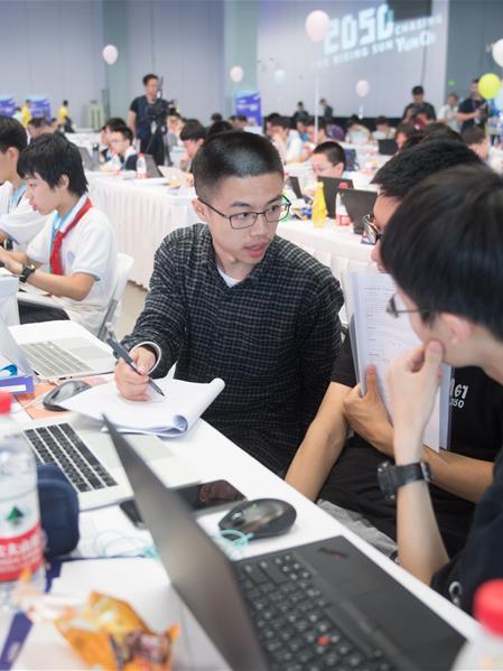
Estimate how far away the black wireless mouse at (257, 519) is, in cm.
114.9
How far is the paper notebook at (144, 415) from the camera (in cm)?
157.9
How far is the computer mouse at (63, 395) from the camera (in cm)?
166.8
